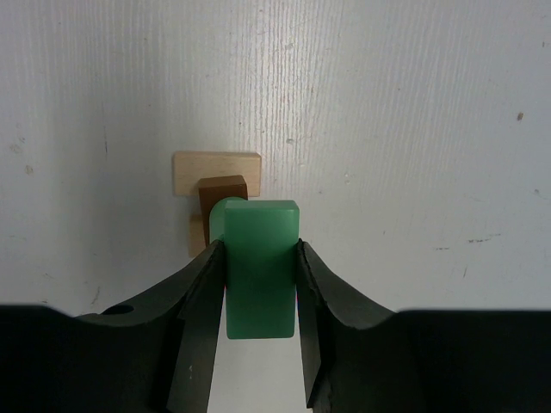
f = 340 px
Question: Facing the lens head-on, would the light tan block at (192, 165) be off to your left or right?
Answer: right

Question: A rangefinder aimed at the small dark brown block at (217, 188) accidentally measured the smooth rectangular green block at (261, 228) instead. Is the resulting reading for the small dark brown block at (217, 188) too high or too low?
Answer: too low

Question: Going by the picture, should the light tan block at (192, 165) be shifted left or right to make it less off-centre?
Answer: right

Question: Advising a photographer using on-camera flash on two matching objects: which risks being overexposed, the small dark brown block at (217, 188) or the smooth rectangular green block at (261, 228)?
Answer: the smooth rectangular green block

